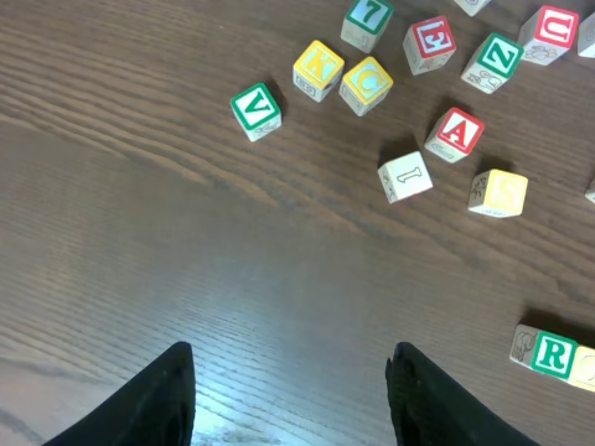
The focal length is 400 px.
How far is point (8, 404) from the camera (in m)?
0.329
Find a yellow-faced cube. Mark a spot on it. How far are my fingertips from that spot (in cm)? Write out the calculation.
Where the fingertips would meet: at (284, 366), depth ≈ 9.5 cm
Yellow-faced cube: at (498, 192), depth ≈ 30.6 cm
Forward = object depth − fingertip depth = 30.6 − 9.5 = 21.1 cm
Right of the fingertips ≈ 16.2 cm
Down from the fingertips ≈ -5.7 cm
Total distance = √(forward² + right² + down²) = √(21.1² + 16.2² + (-5.7)²) = 27.2 cm
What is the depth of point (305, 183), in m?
0.339
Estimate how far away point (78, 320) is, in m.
0.333
